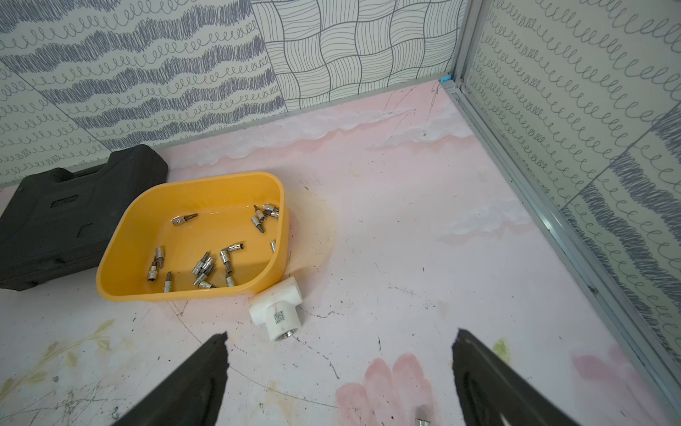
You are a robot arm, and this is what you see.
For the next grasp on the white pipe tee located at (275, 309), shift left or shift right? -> left
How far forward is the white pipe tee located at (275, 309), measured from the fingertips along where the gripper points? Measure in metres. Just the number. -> 0.138
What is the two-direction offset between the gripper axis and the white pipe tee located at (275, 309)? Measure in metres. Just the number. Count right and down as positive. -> (-0.074, 0.137)
